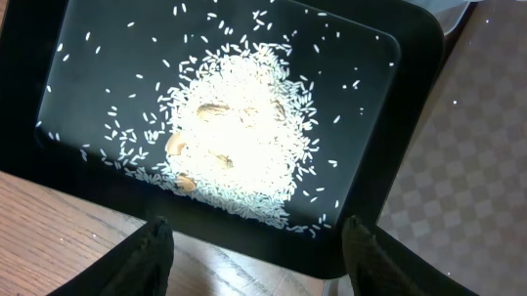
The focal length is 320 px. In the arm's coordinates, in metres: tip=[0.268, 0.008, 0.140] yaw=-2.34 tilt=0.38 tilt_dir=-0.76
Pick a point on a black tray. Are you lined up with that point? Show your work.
Black tray: pixel (19, 149)
Going straight down, the gripper lands at: (253, 151)
Gap right in the image ≈ -0.172 m
Gap up in the image ≈ 0.001 m
Image right, in the arm's axes = (cos(yaw), sin(yaw)) = (cos(-2.34), sin(-2.34)) = (-0.696, -0.718)
Image up, in the arm's axes = (-sin(yaw), cos(yaw)) = (0.718, -0.696)
Move = gap right × image right + gap up × image up = -0.172 × (-0.696, -0.718) + 0.001 × (0.718, -0.696) = (0.120, 0.123) m
New position = tip + move = (0.268, 0.008) + (0.120, 0.123) = (0.388, 0.131) m
Distance to move = √(0.120² + 0.123²) = 0.172 m
Lined up (within 0.02 m)? 0.172 ≥ 0.02, so no
